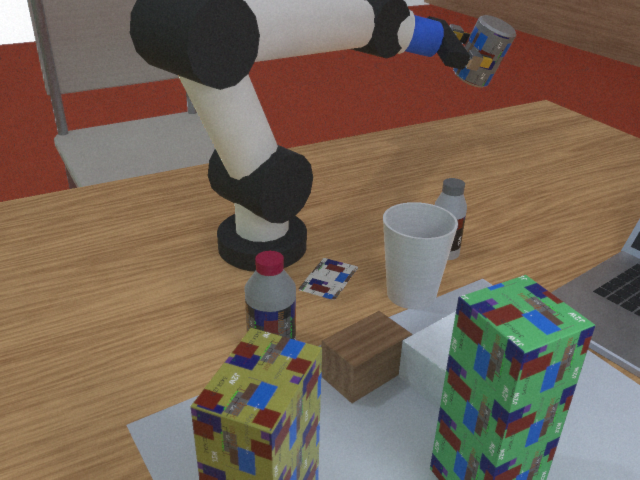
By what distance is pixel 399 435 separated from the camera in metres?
0.63

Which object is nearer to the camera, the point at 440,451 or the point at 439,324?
the point at 440,451

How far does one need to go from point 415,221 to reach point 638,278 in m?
0.32

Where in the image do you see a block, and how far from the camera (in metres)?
(363, 355), 0.654 metres

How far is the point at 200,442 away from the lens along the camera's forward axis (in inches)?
17.82

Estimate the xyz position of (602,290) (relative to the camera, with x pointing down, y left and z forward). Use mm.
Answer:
(66, -371, 829)

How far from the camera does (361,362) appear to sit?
2.115 feet

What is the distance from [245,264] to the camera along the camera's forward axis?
865 mm

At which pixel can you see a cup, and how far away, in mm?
(416, 255), 753 mm

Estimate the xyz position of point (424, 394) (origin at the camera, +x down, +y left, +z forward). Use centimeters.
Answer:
(16.5, -11.1, 67.4)

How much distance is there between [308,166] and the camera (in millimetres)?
846

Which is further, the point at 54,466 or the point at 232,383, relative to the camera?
the point at 54,466

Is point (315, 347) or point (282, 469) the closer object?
point (282, 469)

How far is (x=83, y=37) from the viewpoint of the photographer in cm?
168.8

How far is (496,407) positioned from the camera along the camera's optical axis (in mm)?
481

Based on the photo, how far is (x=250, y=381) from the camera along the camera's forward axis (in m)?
0.46

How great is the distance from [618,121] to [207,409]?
3338 millimetres

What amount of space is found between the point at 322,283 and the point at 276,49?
309mm

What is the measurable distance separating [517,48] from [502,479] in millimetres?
4429
